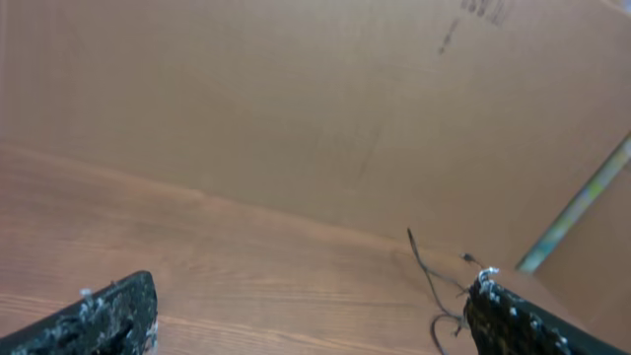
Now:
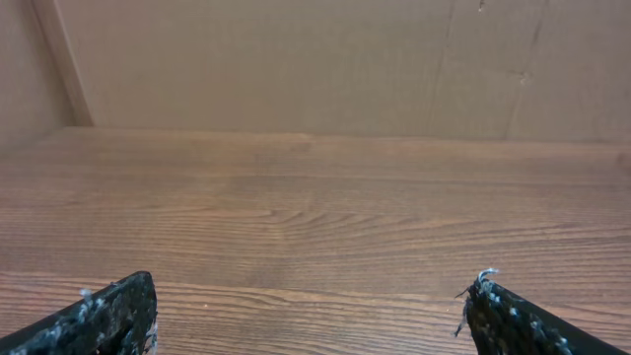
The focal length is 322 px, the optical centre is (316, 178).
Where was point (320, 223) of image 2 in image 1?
[196, 271]
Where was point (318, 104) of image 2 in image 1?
[215, 173]
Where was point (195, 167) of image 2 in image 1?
[103, 206]
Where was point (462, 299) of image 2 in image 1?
[269, 330]
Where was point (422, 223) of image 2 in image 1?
[262, 280]
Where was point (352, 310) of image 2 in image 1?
[204, 331]
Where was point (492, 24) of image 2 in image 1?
[339, 155]
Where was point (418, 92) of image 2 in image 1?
[287, 182]
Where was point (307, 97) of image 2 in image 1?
[207, 166]
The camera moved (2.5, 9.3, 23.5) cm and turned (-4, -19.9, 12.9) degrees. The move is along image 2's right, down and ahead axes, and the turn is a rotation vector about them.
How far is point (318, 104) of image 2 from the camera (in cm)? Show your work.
Same point in image 1: (215, 173)
Lens distortion: small
Corrected for the turn = (215, 173) rotated by (4, 19.9, -12.9) degrees = (328, 161)
Disparity in y = 161 − 104 = 57 px
Pixels from centre = 161 − 178 = -17 px
Depth = (focal length × move down − pixels from centre × move ahead) / disparity = (322 × 9.3 − (-17) × 23.5) / 57 = (2994.6 − (-399.5)) / 57 = 3394.1 / 57 = 59.5 cm
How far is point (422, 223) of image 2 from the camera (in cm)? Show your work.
Same point in image 1: (262, 280)
Lens distortion: small
Corrected for the turn = (262, 280) rotated by (4, 19.9, -12.9) degrees = (396, 254)
Disparity in y = 254 − 223 = 31 px
Pixels from centre = 254 − 178 = 76 px
Depth = (focal length × move down − pixels from centre × move ahead) / disparity = (322 × 9.3 − 76 × 23.5) / 31 = (2994.6 − 1786) / 31 = 1208.6 / 31 = 39.0 cm
